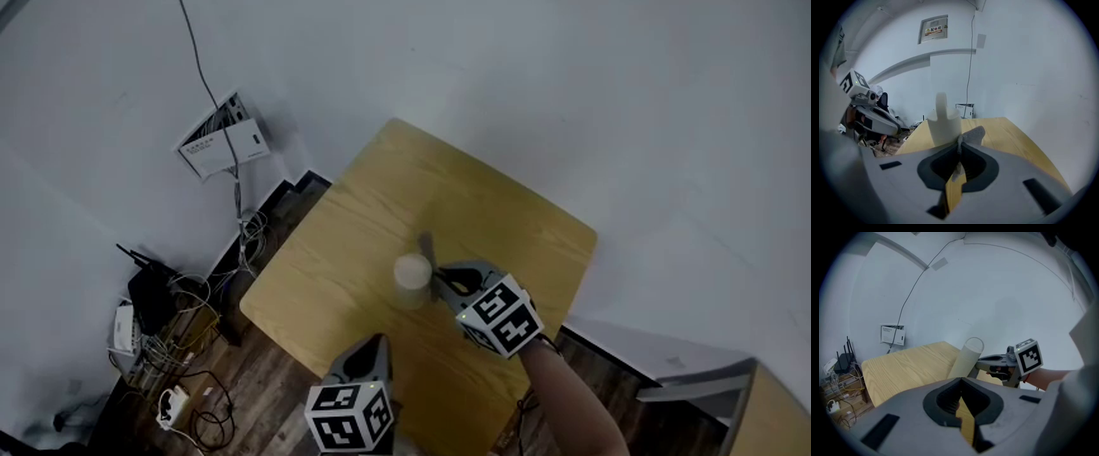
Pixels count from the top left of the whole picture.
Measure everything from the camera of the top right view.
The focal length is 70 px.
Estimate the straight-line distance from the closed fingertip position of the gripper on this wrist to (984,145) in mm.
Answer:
190

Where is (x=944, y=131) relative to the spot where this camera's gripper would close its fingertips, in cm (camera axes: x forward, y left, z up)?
(-1.5, 1.5, 2.2)

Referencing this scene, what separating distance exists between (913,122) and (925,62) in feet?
3.556

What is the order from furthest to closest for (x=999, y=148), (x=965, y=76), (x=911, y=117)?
(x=911, y=117), (x=965, y=76), (x=999, y=148)

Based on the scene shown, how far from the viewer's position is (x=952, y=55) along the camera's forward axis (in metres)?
0.773

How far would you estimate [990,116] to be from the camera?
27.59 inches

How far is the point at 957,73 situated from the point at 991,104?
624 mm

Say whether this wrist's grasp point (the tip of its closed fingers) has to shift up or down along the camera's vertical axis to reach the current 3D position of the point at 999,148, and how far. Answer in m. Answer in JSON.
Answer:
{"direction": "down", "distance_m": 0.097}

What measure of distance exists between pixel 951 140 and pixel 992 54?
0.810 metres

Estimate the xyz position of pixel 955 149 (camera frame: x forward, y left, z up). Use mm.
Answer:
(89, 6, -58)

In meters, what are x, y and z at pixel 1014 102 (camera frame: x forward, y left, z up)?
(0.340, -0.345, 0.047)

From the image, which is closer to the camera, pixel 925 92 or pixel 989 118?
pixel 989 118

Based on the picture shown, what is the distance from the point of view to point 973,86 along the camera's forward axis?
0.927m

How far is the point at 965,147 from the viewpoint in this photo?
85 mm

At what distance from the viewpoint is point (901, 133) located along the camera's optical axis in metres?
1.302

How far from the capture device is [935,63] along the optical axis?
816 mm

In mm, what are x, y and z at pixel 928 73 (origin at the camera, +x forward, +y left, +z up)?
(948, 500, 599)

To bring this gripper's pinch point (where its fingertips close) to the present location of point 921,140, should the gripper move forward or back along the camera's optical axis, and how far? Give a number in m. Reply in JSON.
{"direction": "forward", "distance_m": 0.161}

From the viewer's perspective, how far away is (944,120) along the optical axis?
0.285 feet

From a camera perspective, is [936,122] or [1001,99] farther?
[1001,99]

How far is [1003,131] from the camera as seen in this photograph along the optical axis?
30.4 cm

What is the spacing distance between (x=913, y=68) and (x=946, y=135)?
136.8 centimetres

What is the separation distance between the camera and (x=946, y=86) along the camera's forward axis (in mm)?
939

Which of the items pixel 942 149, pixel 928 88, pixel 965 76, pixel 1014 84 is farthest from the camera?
pixel 928 88

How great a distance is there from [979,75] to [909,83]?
1223 mm

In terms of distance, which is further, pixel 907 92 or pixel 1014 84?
pixel 907 92

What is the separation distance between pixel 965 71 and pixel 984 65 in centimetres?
28.1
